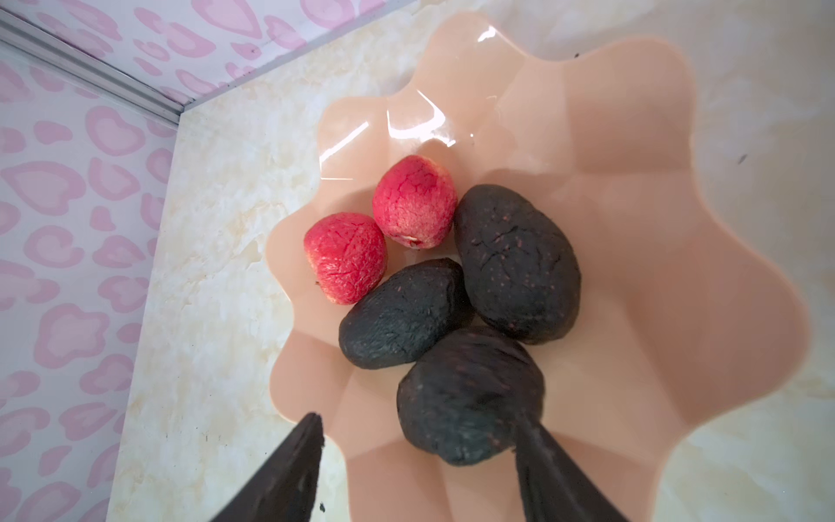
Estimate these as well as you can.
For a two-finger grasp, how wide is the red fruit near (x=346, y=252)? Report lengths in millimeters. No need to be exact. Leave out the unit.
46
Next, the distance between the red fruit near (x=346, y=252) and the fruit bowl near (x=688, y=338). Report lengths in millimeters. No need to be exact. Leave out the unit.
159
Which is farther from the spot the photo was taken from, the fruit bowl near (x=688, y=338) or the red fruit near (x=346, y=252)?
red fruit
